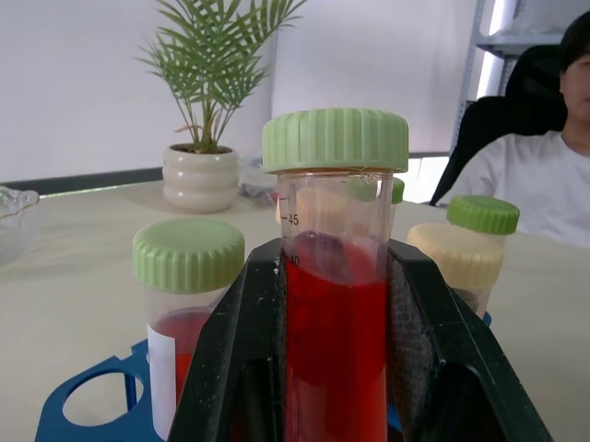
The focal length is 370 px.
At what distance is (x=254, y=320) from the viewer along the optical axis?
6.4 centimetres

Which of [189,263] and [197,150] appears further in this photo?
[197,150]

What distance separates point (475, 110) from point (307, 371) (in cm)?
105.2

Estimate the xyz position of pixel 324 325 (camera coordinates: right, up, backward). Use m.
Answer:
(0.007, -0.023, -0.084)

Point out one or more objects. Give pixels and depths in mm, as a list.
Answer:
- red test tube [336,313]: 83 mm
- green cap [189,260]: 106 mm

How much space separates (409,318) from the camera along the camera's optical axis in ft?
0.230

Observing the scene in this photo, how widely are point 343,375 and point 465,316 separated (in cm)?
3.3

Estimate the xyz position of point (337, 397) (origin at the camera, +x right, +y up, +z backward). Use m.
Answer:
(0.010, -0.041, -0.086)

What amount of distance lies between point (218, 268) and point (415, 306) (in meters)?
0.061

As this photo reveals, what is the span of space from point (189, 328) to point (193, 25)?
384 millimetres

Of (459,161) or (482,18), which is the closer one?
(459,161)

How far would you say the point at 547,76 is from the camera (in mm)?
883

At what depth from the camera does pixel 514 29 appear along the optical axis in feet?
3.950

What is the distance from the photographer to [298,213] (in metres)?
0.087

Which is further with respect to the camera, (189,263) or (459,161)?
(459,161)

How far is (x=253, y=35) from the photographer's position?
43.1 centimetres

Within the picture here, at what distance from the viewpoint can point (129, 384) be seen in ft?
0.531

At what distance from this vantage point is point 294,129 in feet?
0.253
